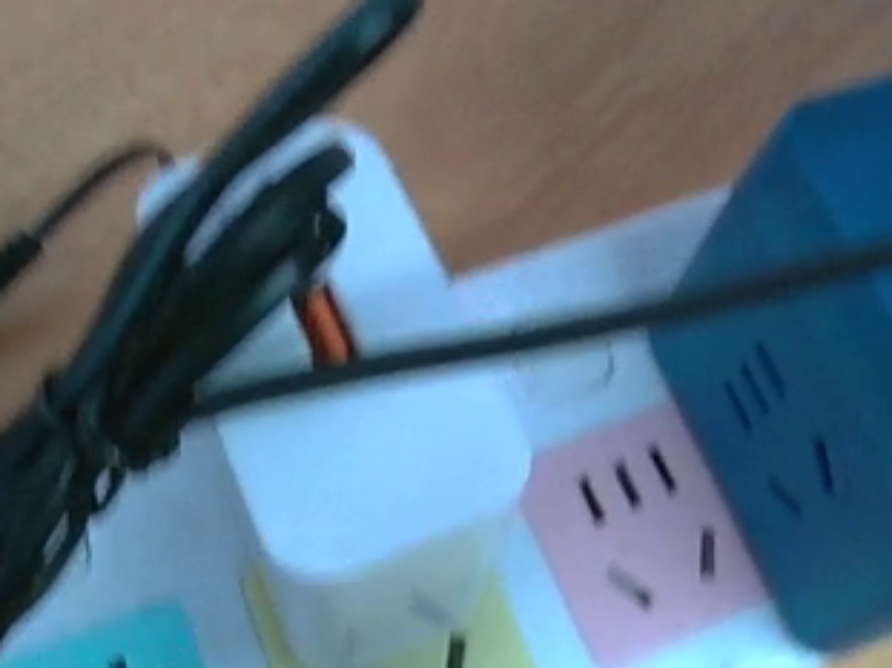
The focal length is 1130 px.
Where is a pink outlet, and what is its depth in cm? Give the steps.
Location: (649, 528)
Opposite edges: (588, 433), (685, 638)
Span in the image = √((685 − 588)² + (638 − 433)²) = 227 px
True span ≈ 3.4 cm
Distance from the camera = focal length × true span ÷ span in the image = 1130 × 3.4 ÷ 227 = 16.9 cm
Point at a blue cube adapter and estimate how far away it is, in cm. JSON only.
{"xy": [864, 411], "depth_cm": 12.9}
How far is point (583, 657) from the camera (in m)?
0.163
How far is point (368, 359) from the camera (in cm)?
10.7
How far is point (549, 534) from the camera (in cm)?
16.9
